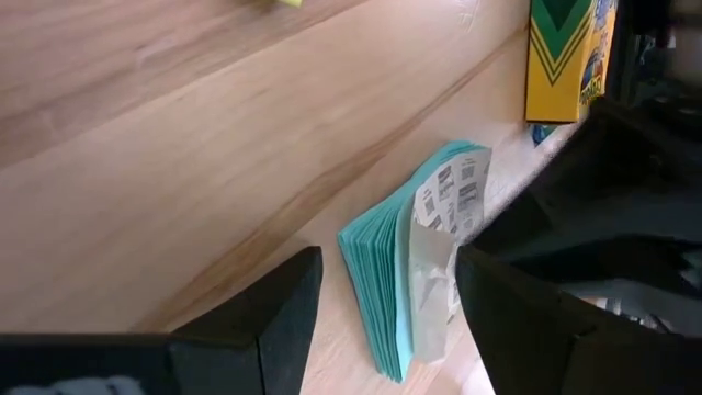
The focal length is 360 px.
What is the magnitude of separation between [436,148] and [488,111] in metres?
0.049

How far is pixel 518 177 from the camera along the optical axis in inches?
9.12

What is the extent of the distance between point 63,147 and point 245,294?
0.137 feet

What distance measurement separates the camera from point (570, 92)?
192 millimetres

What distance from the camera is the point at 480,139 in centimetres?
17.9

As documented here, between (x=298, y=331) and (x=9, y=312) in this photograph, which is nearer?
(x=9, y=312)

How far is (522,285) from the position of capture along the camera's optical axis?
0.253 ft

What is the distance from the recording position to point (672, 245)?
0.456 feet

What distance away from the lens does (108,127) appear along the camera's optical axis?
0.213 feet

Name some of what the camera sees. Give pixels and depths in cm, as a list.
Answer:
- small teal-edged packet (400, 291): 12.3 cm

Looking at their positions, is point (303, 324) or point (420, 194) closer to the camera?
point (303, 324)

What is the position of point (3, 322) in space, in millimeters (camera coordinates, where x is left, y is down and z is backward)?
(60, 21, -61)

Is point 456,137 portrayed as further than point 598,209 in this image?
Yes

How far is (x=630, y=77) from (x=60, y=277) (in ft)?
1.487

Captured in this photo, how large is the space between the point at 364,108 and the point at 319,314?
7.0cm

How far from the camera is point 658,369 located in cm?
4.4

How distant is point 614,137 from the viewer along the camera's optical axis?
127 mm

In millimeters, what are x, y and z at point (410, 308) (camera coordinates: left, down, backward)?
(-21, 40, -132)
